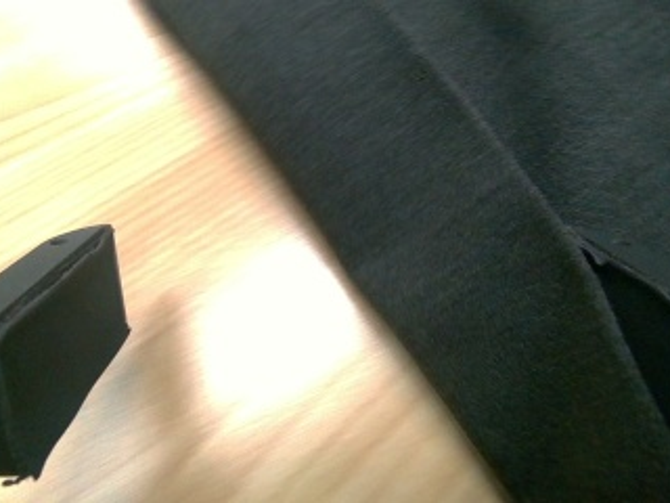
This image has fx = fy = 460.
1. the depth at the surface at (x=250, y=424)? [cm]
10.4 centimetres
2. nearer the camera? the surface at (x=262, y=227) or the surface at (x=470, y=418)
the surface at (x=470, y=418)
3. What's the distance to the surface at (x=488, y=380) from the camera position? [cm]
9.6 centimetres
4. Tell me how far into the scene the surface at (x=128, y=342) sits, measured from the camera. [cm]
10.9 centimetres
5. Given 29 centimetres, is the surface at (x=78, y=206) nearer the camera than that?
yep
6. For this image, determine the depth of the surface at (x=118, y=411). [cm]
10.3 centimetres
